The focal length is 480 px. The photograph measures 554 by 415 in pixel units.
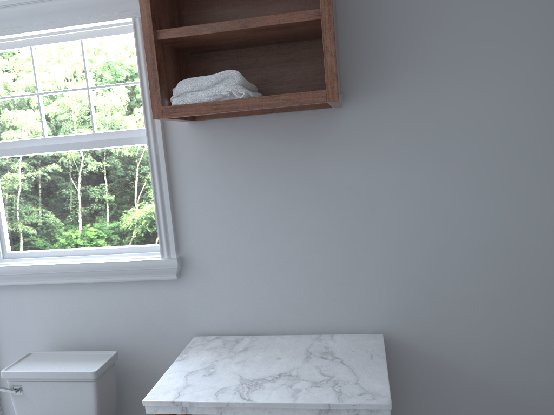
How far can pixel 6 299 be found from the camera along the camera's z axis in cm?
230

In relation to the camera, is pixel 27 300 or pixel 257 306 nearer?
pixel 257 306

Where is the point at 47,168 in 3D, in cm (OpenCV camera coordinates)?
(-640, -109, 1336)

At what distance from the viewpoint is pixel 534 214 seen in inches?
72.8

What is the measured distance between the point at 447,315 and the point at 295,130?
98 cm

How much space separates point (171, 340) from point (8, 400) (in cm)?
94

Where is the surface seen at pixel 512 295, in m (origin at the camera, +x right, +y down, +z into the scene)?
(0.94, 0.35, 1.91)

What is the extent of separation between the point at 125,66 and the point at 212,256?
13.5 meters

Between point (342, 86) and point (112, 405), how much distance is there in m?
1.70

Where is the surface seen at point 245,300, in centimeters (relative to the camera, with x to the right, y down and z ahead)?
(-14, 41, 210)

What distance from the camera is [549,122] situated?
1.79m

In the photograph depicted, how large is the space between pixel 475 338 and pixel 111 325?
1602 millimetres

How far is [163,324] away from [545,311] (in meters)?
1.61

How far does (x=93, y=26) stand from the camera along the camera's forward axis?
2043 millimetres

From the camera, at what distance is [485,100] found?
71.6 inches

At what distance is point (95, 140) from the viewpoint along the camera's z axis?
2146mm

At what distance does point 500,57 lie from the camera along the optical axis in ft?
5.87

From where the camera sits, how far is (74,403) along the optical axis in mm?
2012

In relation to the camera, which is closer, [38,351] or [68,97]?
[38,351]

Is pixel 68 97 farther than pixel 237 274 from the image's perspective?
Yes

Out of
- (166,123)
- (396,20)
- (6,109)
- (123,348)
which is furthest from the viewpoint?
(6,109)

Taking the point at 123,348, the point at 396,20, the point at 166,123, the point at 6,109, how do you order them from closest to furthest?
1. the point at 396,20
2. the point at 166,123
3. the point at 123,348
4. the point at 6,109

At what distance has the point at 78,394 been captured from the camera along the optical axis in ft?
6.57
